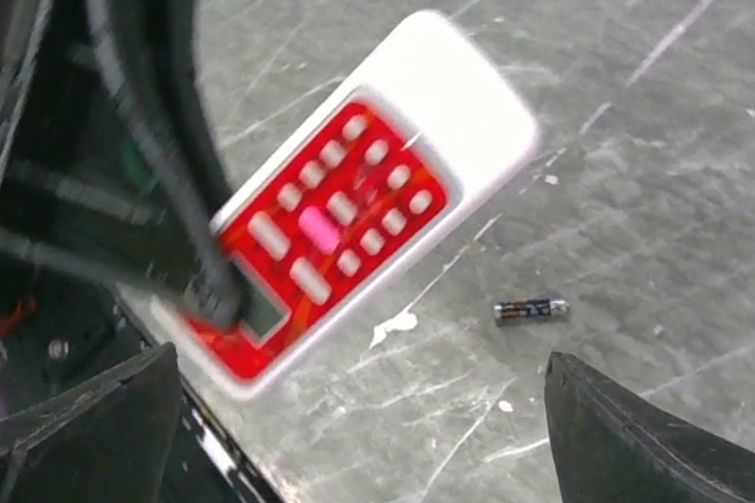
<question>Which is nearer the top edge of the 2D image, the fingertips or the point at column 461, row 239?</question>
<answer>the point at column 461, row 239</answer>
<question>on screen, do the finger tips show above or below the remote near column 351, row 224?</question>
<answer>below</answer>
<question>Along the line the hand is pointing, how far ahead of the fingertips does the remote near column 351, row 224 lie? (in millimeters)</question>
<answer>62 millimeters</answer>
